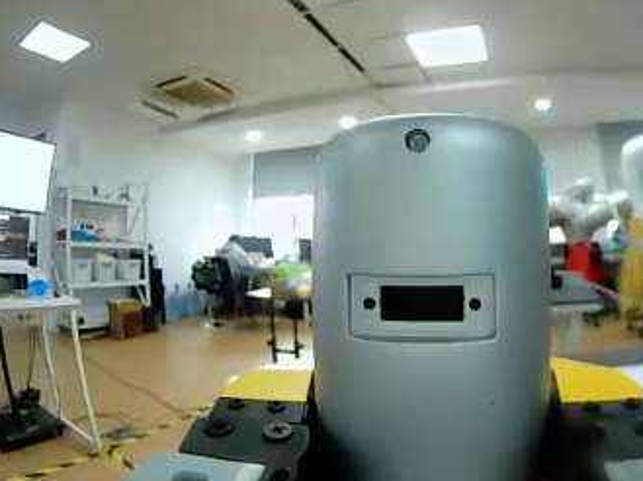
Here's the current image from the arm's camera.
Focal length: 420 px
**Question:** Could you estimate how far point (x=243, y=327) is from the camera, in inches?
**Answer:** The depth is 193.5 in.

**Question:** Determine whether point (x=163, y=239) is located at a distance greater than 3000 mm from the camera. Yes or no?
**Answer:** yes

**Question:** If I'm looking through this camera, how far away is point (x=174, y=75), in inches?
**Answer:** The depth is 144.7 in.

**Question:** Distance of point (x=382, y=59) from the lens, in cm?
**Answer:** It's 339.9 cm away.

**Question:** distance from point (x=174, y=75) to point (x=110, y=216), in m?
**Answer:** That's roughly 1.897 m.

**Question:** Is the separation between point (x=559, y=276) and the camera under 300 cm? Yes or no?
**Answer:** yes

